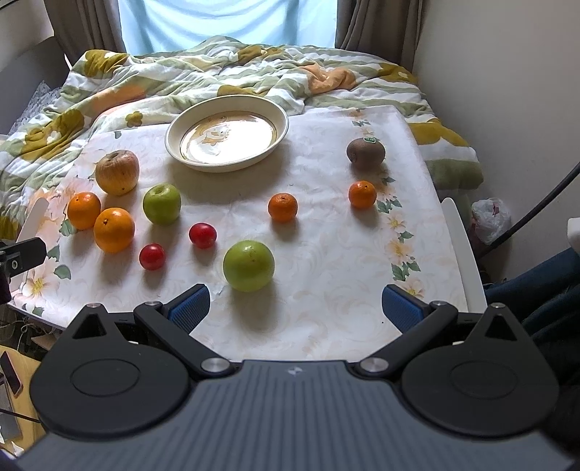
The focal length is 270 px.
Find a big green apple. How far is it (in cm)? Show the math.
Position in the image: (248, 265)
Edges: (249, 240), (249, 292)
Size in pixels = 292 - 240 = 52 px
Actual size: about 5.2 cm
Depth = focal length * actual size / size in pixels = 270 * 5.2 / 52 = 27.0 cm
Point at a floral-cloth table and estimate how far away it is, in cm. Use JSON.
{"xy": [326, 318], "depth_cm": 26.4}
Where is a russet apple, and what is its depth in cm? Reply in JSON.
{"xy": [117, 176], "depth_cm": 31.6}
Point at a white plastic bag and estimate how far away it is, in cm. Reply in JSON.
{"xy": [491, 219], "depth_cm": 67.5}
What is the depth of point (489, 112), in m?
0.69
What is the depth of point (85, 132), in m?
0.78
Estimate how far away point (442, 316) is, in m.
0.08
